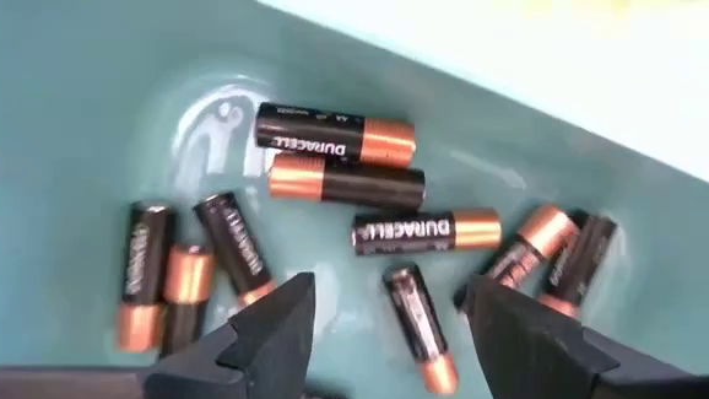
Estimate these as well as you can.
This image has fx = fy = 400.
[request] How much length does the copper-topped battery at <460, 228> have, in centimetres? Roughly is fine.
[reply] 5 centimeters
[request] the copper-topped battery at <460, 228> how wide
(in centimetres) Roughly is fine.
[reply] 1 centimeter
